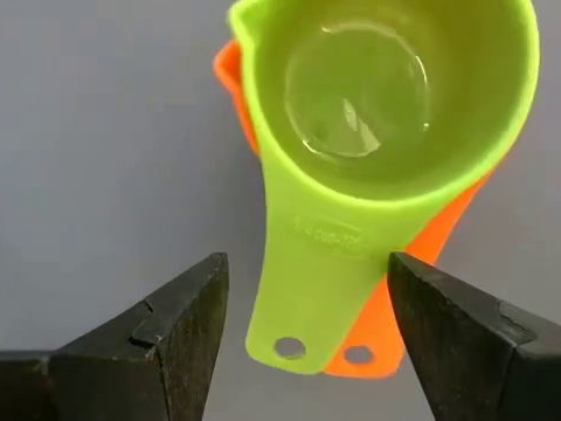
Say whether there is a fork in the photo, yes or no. No, there isn't one.
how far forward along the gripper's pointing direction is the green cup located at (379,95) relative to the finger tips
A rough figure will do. 5 cm
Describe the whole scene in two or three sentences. A lime green measuring cup with a flat handle sits on top of an orange one, seen from above on a plain grey surface. Each handle has a hole near its end. Two black gripper fingers reach in from the bottom of the photo, on either side of the handles.
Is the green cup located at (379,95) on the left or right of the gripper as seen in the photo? right
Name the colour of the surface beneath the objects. Grey
